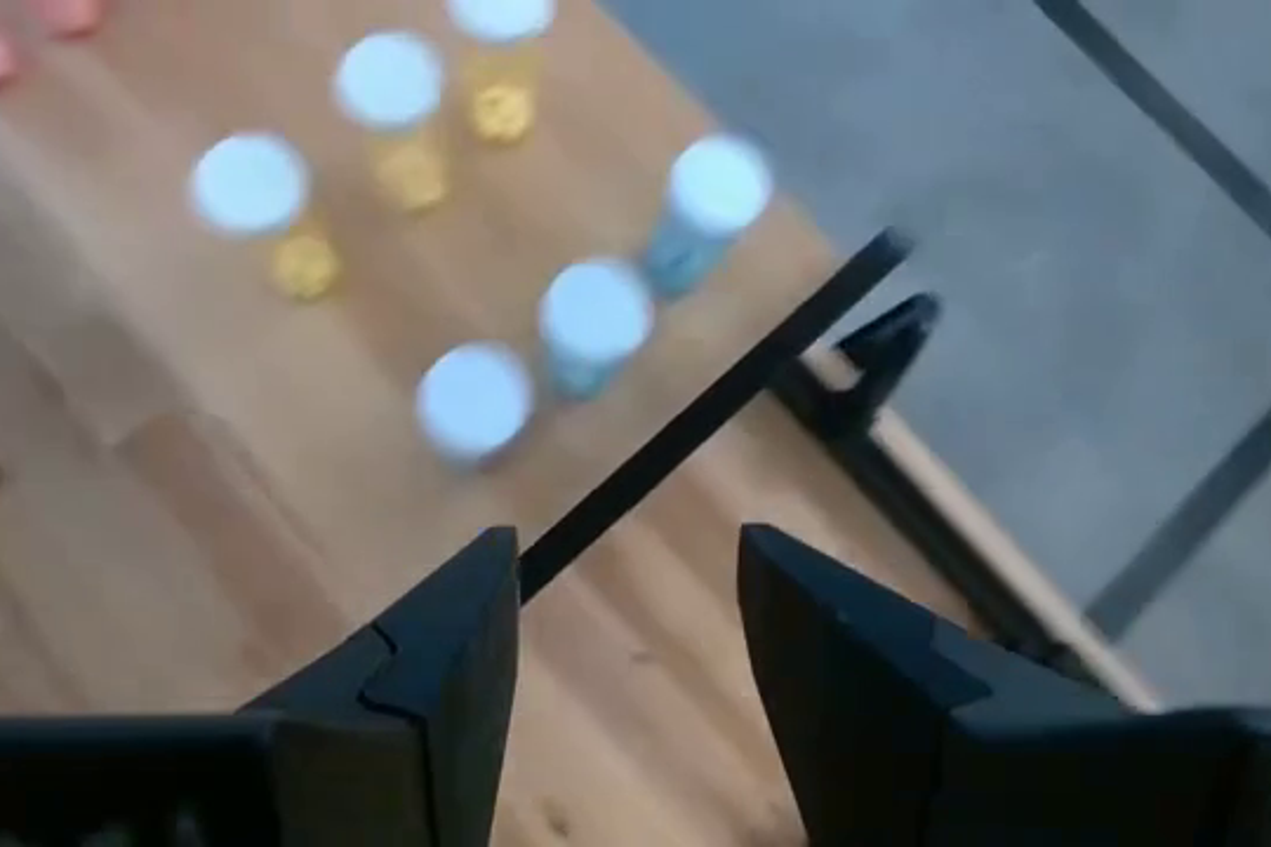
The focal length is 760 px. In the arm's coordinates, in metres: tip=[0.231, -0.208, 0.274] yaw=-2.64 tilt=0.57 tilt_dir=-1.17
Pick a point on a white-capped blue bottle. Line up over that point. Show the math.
White-capped blue bottle: at (719, 175)
Spot straight below the gripper: (555, 575)
Error right in the image ≈ 0.034 m
Error up in the image ≈ 0.103 m
Image right, in the arm's axes = (cos(yaw), sin(yaw)) = (cos(-2.64), sin(-2.64)) = (-0.877, -0.481)
Image up, in the arm's axes = (-sin(yaw), cos(yaw)) = (0.481, -0.877)
Move = error right × image right + error up × image up = 0.034 × (-0.877, -0.481) + 0.103 × (0.481, -0.877) = (0.020, -0.107) m
New position = tip + move = (0.231, -0.208) + (0.020, -0.107) = (0.251, -0.315) m
Distance to move = √(0.020² + (-0.107)²) = 0.109 m
Lined up to begin with (within 0.02 m)? 0.109 ≥ 0.02, so no
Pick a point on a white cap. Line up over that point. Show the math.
White cap: at (389, 81)
Spot straight below the gripper: (555, 575)
Error right in the image ≈ -0.054 m
Error up in the image ≈ 0.126 m
Image right, in the arm's axes = (cos(yaw), sin(yaw)) = (cos(-2.64), sin(-2.64)) = (-0.877, -0.481)
Image up, in the arm's axes = (-sin(yaw), cos(yaw)) = (0.481, -0.877)
Move = error right × image right + error up × image up = -0.054 × (-0.877, -0.481) + 0.126 × (0.481, -0.877) = (0.108, -0.085) m
New position = tip + move = (0.231, -0.208) + (0.108, -0.085) = (0.339, -0.293) m
Distance to move = √(0.108² + (-0.085)²) = 0.137 m
Lined up to begin with (within 0.02 m)? 0.137 ≥ 0.02, so no
